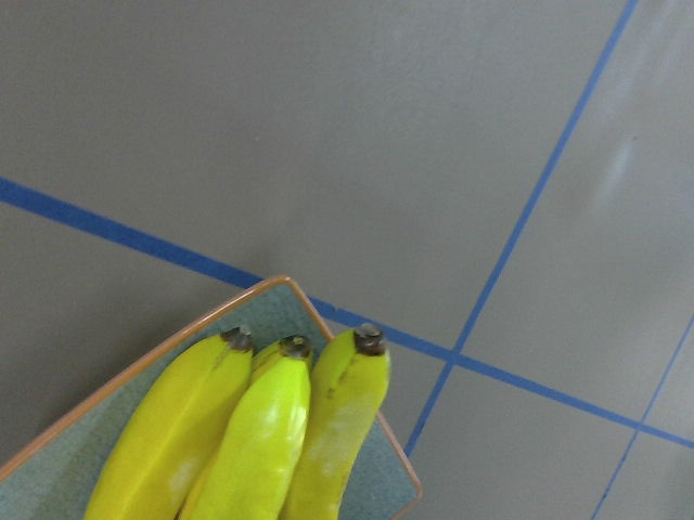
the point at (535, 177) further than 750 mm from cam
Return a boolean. False
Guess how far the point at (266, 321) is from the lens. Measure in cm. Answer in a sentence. Measured from the camera, the point at (266, 321) is 25.1 cm away.
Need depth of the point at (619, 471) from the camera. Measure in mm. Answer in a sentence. The point at (619, 471) is at a depth of 662 mm.
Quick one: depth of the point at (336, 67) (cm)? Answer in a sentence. Relative to the camera, the point at (336, 67) sits at a depth of 29.1 cm.
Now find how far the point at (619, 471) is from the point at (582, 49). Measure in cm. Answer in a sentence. In the real scene, the point at (582, 49) and the point at (619, 471) are separated by 54.8 cm, point to point.
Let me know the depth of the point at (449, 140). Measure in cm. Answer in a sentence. The distance from the camera to the point at (449, 140) is 35.1 cm.
